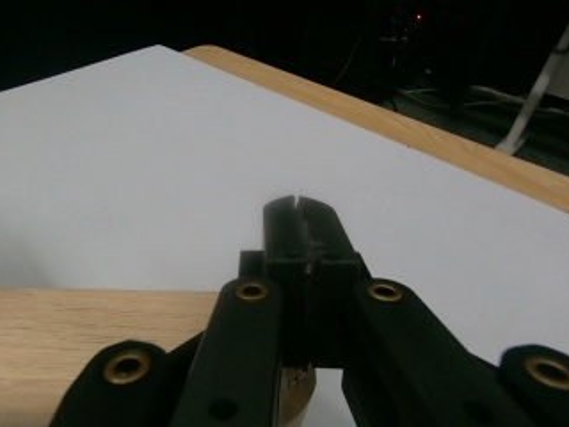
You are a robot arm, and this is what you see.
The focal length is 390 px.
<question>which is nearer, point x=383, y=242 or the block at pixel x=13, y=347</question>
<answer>block at pixel x=13, y=347</answer>
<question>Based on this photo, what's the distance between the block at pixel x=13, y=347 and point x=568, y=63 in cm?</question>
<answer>176</answer>
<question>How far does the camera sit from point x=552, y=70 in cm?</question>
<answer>140</answer>
